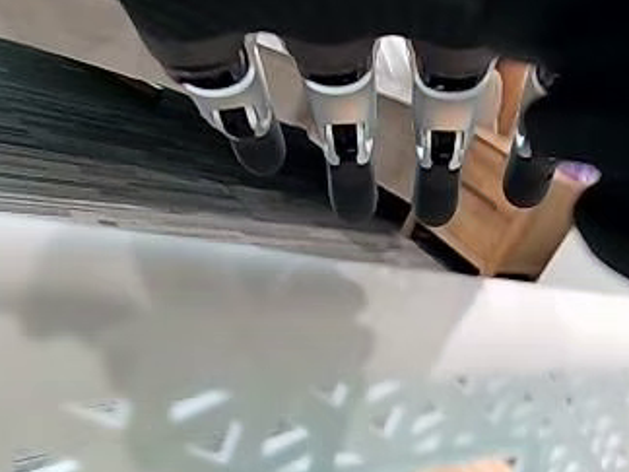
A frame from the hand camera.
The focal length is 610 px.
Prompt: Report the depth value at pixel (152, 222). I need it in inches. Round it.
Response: 50

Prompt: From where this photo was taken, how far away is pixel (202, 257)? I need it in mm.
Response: 89

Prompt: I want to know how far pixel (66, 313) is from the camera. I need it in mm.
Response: 68

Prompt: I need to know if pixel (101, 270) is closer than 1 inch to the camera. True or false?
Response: false

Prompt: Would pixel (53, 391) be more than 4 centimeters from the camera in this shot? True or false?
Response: true

